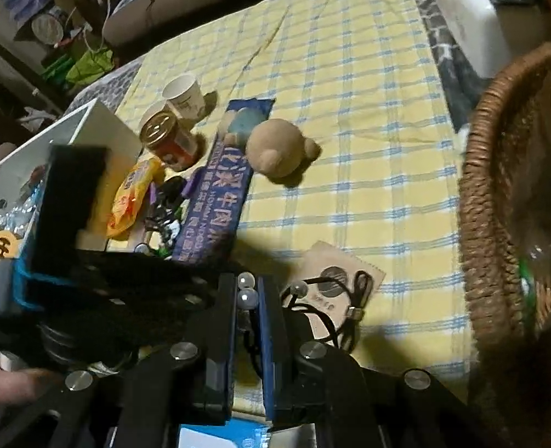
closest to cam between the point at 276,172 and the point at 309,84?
point at 276,172
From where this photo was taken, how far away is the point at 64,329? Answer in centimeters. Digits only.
12.6
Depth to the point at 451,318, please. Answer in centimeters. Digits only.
19.2
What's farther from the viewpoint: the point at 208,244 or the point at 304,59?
point at 304,59
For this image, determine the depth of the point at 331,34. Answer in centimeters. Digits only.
38.5
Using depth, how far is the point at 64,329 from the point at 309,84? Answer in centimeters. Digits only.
33.8
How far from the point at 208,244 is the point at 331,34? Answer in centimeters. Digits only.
30.6
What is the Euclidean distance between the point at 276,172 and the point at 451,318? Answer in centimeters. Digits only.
18.3
